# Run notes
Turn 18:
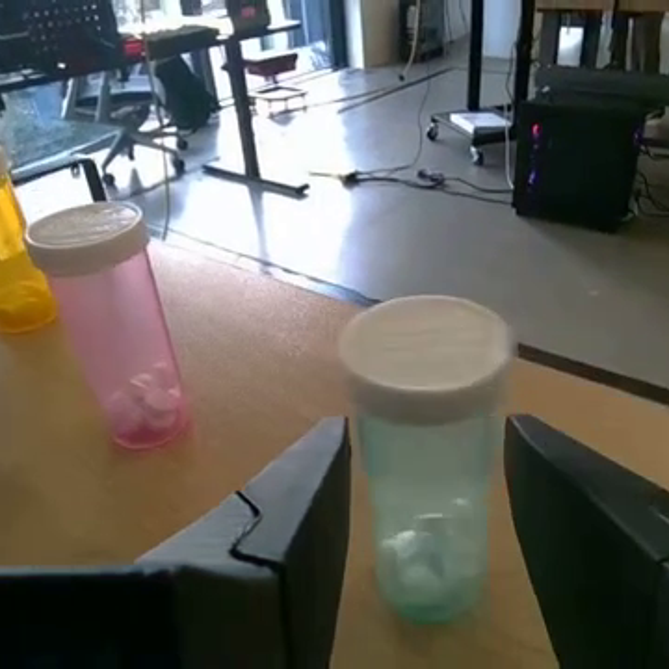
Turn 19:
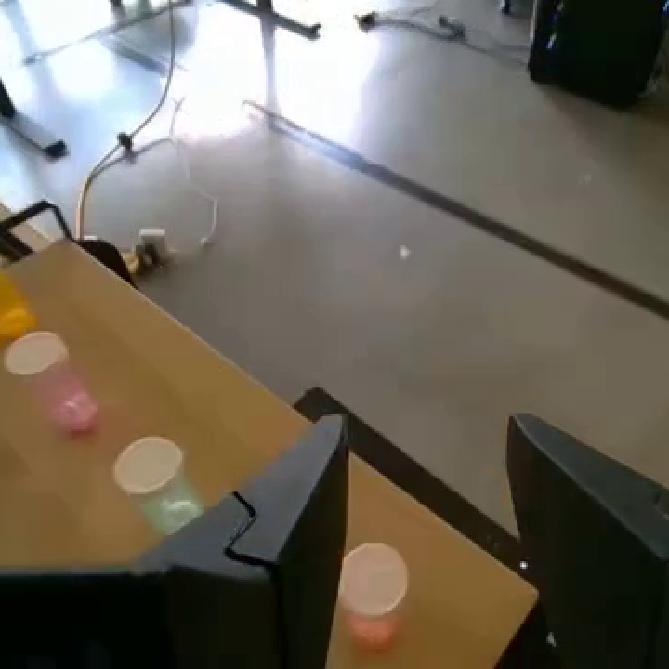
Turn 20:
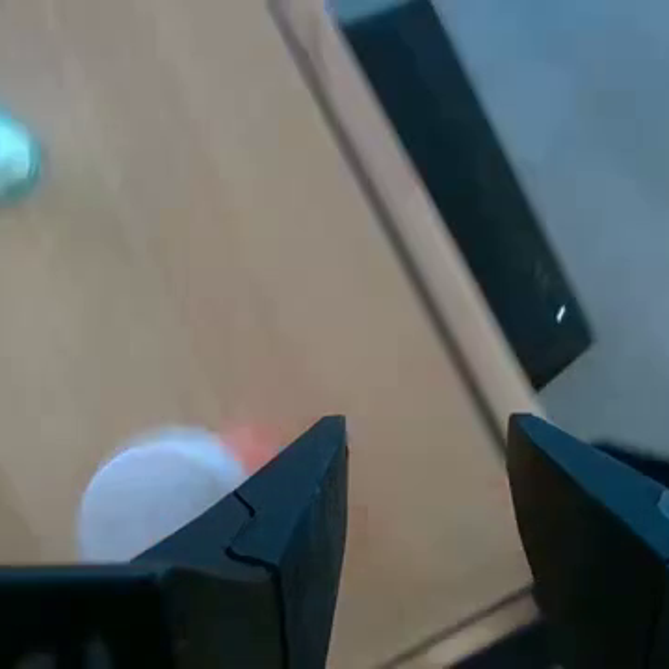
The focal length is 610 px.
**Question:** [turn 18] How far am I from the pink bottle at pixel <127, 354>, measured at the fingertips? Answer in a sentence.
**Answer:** I estimate 3.6 in.

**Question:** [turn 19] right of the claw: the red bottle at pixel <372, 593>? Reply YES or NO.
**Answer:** NO

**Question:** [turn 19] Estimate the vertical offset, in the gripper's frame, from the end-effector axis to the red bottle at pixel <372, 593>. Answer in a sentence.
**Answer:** Go 4.4 in down.

